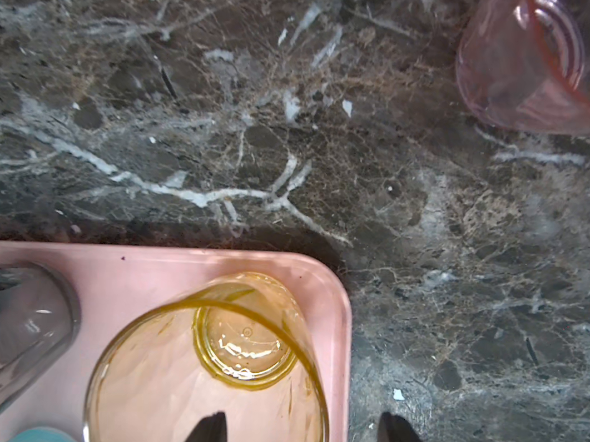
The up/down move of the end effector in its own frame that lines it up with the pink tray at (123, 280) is 0.037 metres down.
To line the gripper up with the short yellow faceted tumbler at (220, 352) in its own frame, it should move 0.043 metres to the left and 0.071 metres down.
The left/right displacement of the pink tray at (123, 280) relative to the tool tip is 0.099 metres to the left.
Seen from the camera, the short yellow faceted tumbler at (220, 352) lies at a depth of 0.216 metres.
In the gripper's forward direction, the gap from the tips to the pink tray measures 0.120 metres.
